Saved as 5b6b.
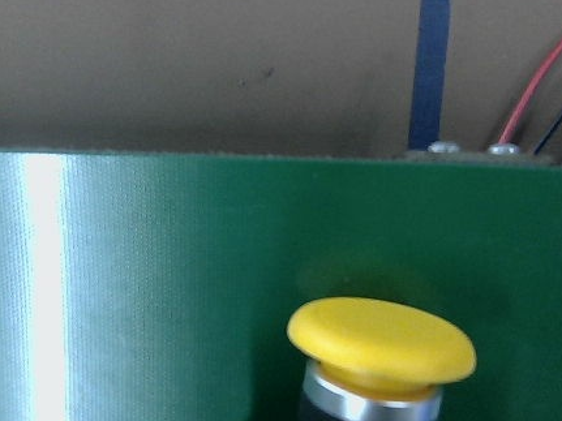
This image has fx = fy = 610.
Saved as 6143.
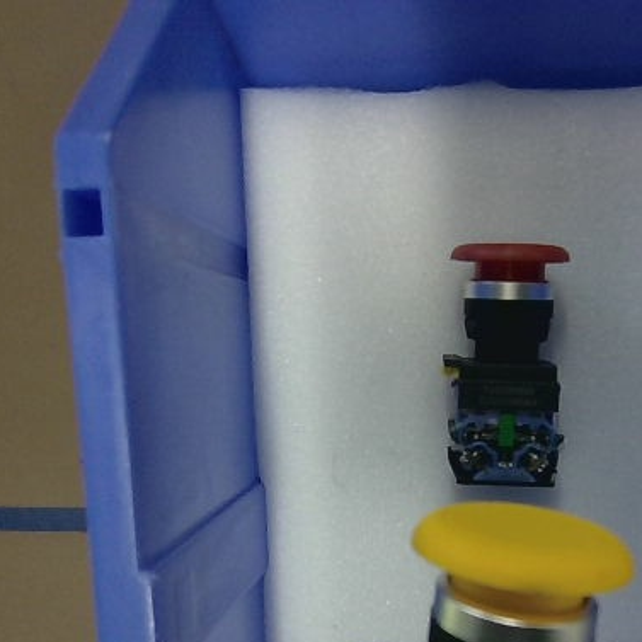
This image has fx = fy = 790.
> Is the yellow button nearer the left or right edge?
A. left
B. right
B.
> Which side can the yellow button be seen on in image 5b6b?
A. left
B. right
B.
